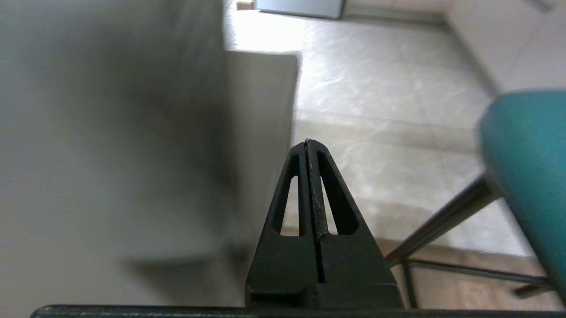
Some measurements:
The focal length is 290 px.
measured depth of the spot at 484,219	97.7 cm
measured depth of the spot at 441,130	130.2 cm
measured depth of the spot at 440,102	146.1 cm
measured depth of the spot at 366,192	103.7 cm
measured depth of the spot at 388,50	184.2 cm
measured depth of the spot at 389,201	101.3 cm
